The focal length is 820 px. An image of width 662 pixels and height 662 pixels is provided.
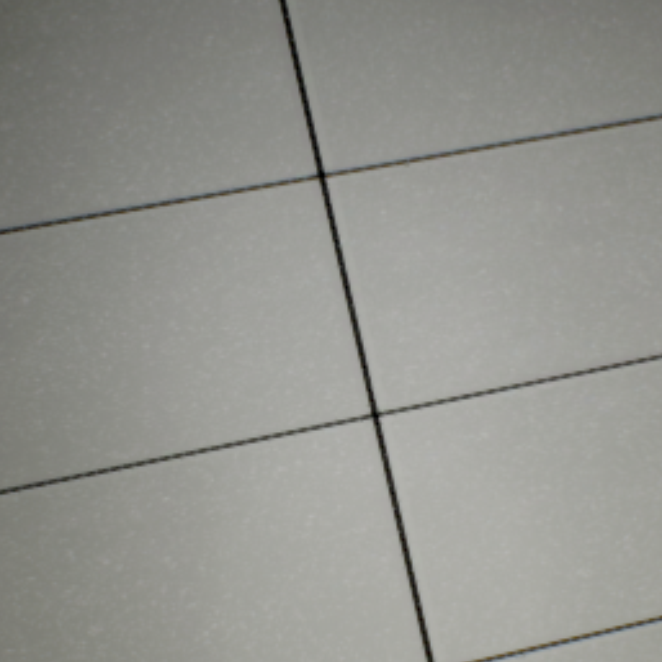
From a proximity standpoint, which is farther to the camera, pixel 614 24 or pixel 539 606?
pixel 614 24

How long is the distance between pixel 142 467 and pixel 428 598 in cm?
59

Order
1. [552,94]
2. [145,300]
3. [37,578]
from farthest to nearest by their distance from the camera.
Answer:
[552,94] > [145,300] > [37,578]

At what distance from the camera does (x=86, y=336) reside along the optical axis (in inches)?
61.2

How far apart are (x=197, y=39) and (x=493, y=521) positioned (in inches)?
44.0

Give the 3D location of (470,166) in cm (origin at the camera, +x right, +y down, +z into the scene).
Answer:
(28, -32, 170)

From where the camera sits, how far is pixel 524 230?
5.51ft

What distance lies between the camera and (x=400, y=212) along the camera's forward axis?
166cm

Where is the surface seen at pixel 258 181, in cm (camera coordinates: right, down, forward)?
(-14, -29, 165)

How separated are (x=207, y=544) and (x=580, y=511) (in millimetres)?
713

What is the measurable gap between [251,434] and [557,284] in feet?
2.22

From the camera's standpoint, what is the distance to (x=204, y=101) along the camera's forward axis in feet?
5.51

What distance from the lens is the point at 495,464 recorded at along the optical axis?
1571 millimetres

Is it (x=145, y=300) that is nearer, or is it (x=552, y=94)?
(x=145, y=300)

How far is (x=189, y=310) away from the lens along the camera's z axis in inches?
62.3

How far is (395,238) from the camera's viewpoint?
1652 millimetres

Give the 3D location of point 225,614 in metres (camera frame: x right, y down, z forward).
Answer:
(-0.19, 0.52, 1.47)

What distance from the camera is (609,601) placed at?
5.03ft

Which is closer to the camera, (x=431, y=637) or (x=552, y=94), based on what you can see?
(x=431, y=637)

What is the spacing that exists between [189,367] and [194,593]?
42 cm

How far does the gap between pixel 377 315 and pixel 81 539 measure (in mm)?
697

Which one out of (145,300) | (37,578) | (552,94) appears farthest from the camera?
(552,94)

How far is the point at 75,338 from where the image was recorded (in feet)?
5.09
